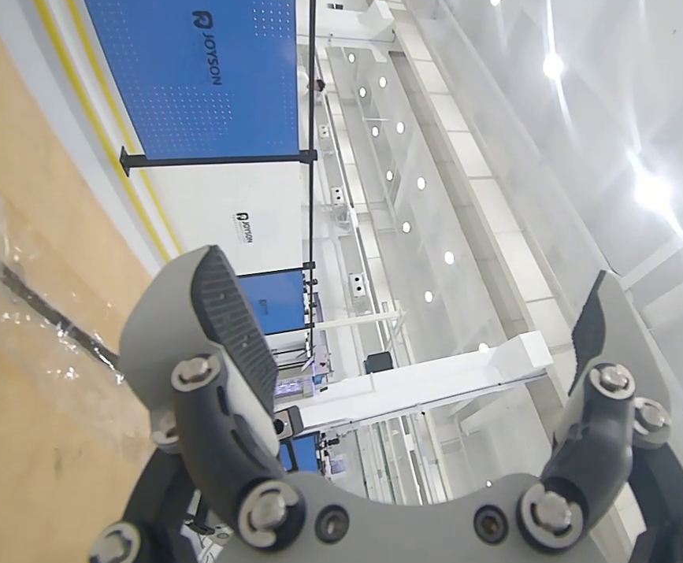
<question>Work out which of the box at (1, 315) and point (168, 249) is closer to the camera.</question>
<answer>The box at (1, 315).</answer>
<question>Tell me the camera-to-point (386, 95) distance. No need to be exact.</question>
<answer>About 7.3 meters.</answer>
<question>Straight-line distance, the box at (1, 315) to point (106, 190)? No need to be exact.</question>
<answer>About 2.5 meters.</answer>
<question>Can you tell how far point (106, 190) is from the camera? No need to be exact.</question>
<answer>About 2.3 meters.</answer>
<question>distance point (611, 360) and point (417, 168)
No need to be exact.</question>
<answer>About 7.1 meters.</answer>
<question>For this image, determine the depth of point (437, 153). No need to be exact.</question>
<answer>About 6.4 meters.</answer>
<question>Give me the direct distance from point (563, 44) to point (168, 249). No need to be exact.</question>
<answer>About 4.9 meters.</answer>
